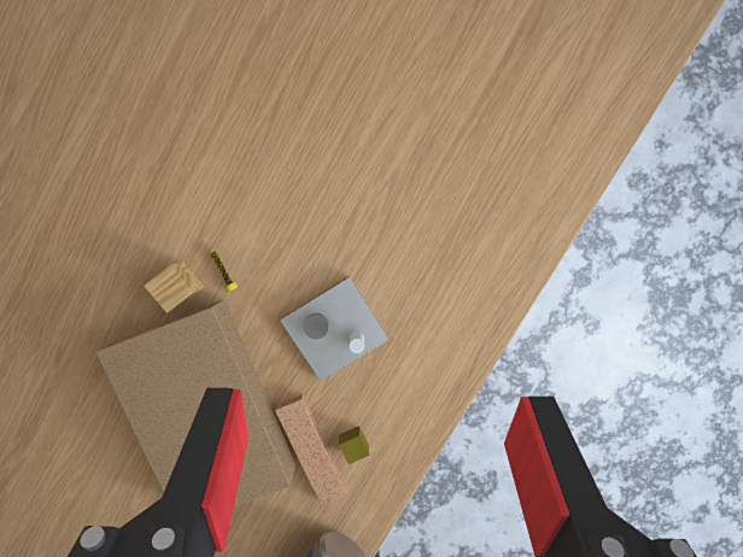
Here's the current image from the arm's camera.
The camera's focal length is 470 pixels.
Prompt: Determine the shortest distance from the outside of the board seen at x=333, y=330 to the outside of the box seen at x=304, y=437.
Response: 0.03 m

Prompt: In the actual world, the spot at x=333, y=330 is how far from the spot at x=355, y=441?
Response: 0.12 m

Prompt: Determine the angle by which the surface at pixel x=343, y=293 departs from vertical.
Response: 90°

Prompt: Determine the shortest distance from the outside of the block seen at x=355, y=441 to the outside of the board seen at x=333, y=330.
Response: 0.07 m

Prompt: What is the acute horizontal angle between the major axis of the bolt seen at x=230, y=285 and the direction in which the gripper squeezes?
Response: 63°

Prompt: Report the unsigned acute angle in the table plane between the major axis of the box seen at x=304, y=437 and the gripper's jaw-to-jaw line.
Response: 65°

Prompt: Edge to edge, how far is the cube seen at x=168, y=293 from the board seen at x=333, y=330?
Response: 0.09 m

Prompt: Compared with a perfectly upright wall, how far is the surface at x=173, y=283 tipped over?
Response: 90°

